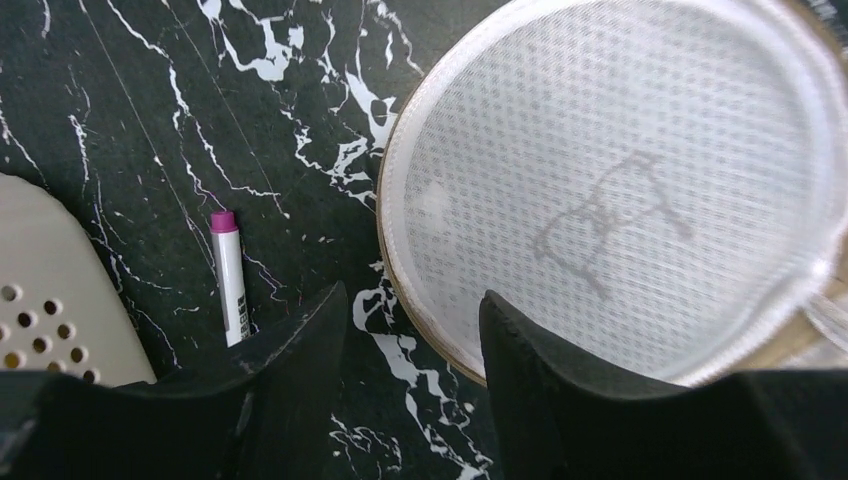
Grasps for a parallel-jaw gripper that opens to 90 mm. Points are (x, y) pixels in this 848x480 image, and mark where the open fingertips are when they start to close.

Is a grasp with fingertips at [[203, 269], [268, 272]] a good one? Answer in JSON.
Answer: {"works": true}

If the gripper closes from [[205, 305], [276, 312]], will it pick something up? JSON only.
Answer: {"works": true}

